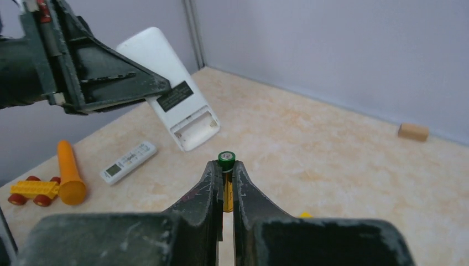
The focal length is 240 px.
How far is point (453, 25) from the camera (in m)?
0.428
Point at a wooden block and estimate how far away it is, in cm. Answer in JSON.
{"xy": [411, 131], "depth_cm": 51.2}
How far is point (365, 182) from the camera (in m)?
0.457
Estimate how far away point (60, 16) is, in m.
0.203
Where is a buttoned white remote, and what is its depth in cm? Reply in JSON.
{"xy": [118, 170], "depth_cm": 52.7}
